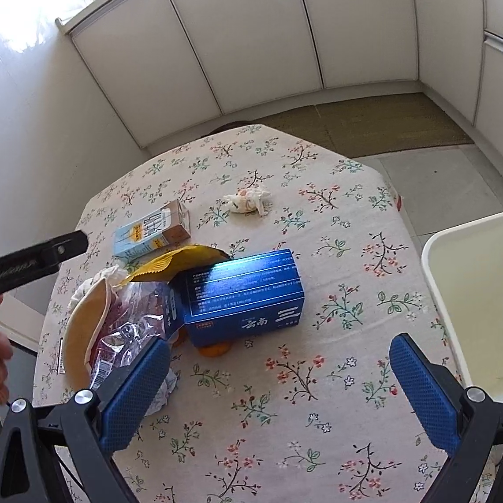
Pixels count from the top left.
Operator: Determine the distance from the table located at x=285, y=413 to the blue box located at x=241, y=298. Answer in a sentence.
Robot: The distance is about 11.2 centimeters.
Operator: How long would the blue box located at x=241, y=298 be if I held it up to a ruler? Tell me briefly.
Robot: Maybe 12.7 centimeters.
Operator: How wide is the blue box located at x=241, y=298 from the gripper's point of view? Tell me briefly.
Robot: Close to 7.0 centimeters.
